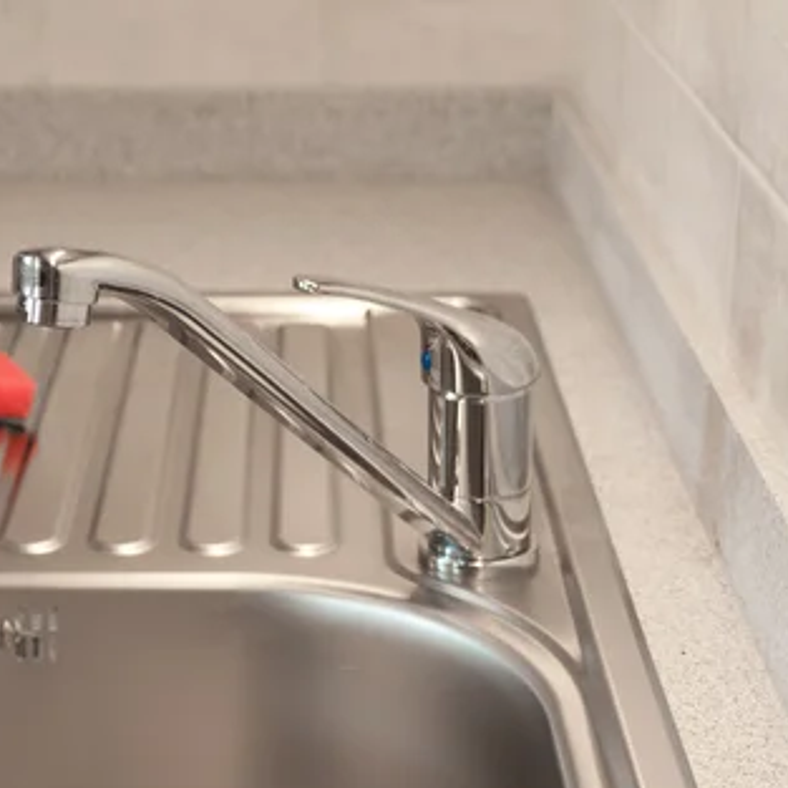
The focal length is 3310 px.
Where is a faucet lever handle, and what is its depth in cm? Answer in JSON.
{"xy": [451, 336], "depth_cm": 136.7}
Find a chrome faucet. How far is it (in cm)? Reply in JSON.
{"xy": [451, 376], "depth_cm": 138.3}
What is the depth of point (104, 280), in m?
1.31
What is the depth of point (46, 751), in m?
1.47
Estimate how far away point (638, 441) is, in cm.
155.3
